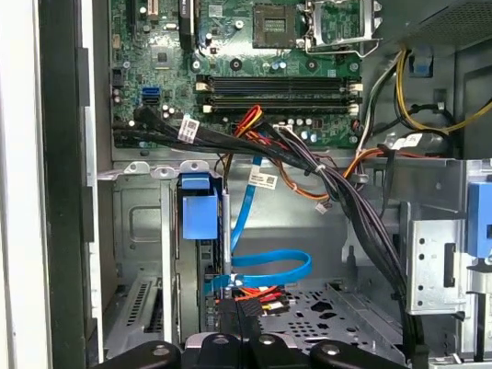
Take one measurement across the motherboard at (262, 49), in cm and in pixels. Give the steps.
Physical size ≈ 22.8 cm
Edges: (111, 49), (348, 49)
Size in pixels = 348 - 111 = 237 px
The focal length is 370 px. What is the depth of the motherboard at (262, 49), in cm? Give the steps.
Distance = focal length × physical size / size in pixels = 370 × 22.8 / 237 = 35.6 cm
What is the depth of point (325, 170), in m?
0.299
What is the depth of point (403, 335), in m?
0.255
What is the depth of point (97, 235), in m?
0.206
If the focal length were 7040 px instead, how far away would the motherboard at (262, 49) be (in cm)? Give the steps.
Distance = focal length × physical size / size in pixels = 7040 × 22.8 / 237 = 677.3 cm
